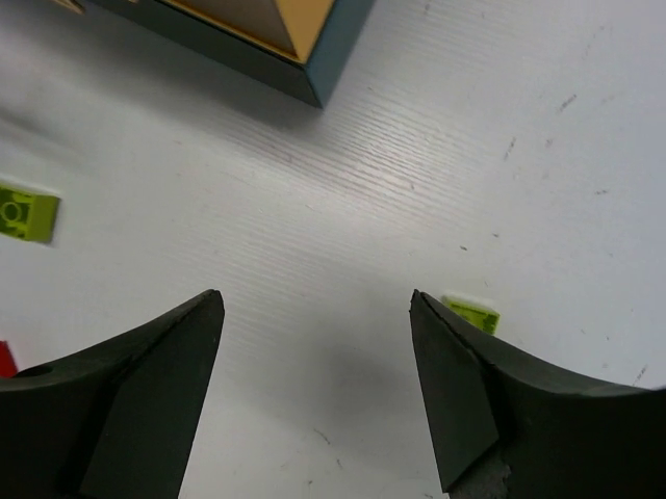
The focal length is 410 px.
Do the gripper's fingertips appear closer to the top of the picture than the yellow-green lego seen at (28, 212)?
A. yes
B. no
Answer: B
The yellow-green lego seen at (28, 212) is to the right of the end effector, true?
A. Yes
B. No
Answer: B
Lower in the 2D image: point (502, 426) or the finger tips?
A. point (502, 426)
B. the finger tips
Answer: A
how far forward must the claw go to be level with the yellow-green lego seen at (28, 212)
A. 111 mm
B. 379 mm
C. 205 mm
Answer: A
